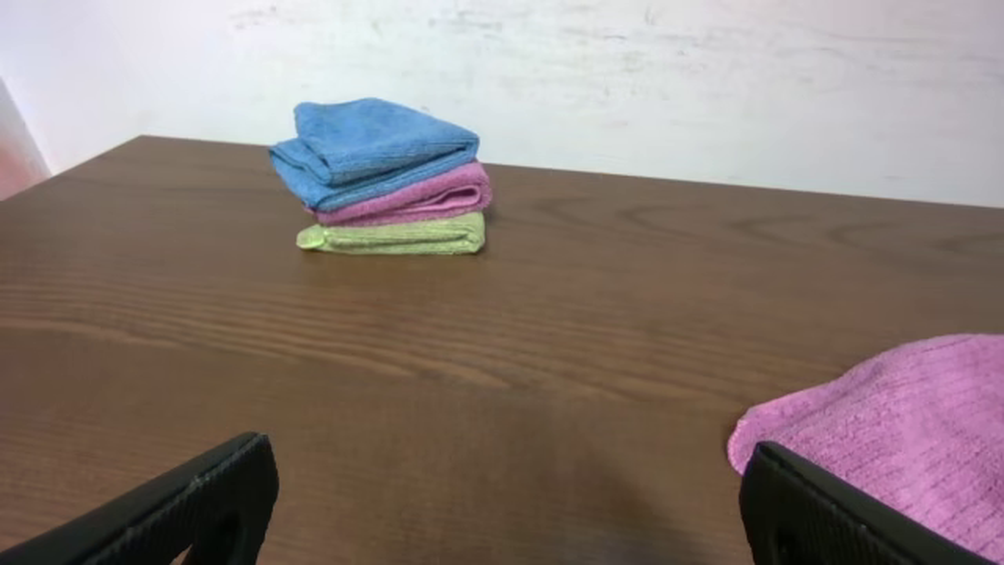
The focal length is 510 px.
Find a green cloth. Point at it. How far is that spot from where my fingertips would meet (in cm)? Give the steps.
Where the fingertips would meet: at (501, 463), depth ≈ 9.5 cm
Green cloth: at (451, 236), depth ≈ 43.2 cm
Ahead = object depth - fingertip depth = 43.2 - 9.5 = 33.7 cm
Right of the fingertips ≈ -4.6 cm
Down from the fingertips ≈ -7.4 cm
Distance = √(ahead² + right² + down²) = √(33.7² + (-4.6)² + (-7.4)²) = 34.8 cm
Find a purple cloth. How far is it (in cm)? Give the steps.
Pixel: (451, 195)
Edges: (337, 225), (488, 182)
Size in the image = √((488 - 337)² + (225 - 182)²) = 157 px
Real size ≈ 13.3 cm
Distance = focal length × real size / size in the image = 510 × 13.3 / 157 = 43.2 cm
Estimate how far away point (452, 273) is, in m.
0.42
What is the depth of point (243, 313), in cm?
36.7
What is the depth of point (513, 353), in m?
0.34
